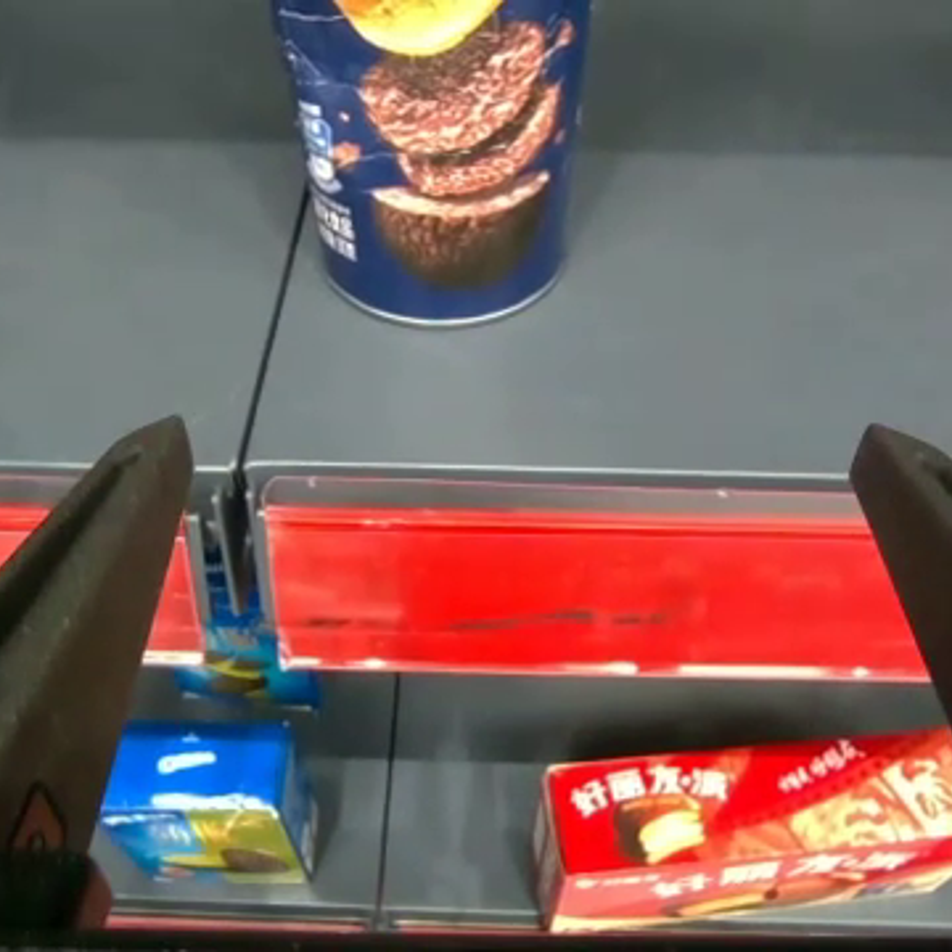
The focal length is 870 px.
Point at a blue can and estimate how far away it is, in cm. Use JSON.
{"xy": [429, 159], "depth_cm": 19.0}
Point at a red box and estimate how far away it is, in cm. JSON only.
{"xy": [762, 821], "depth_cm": 44.5}
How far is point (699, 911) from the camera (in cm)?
48.8
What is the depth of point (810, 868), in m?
0.457
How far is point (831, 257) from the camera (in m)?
0.238
